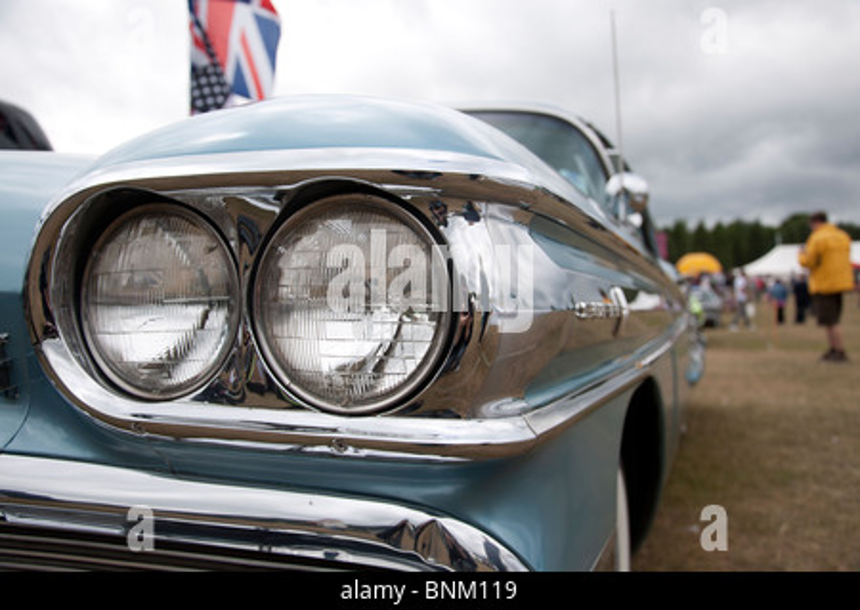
**Question:** I'm curious how wide the chrome headlight bezel at pixel (354, 318) is. No need to be exact. Don't use digits.
**Answer:** one hundred fifty-three millimetres

**Question:** For a two-finger grasp, how wide is the headlight lens at pixel (352, 305)? No need to be exact. Don't use digits.
**Answer:** one hundred fifty-three millimetres

**Question:** How far back from the lens is the dual headlight at pixel (295, 306)? No need to be exact. Don't use digits.
**Answer:** five hundred fifty-four millimetres

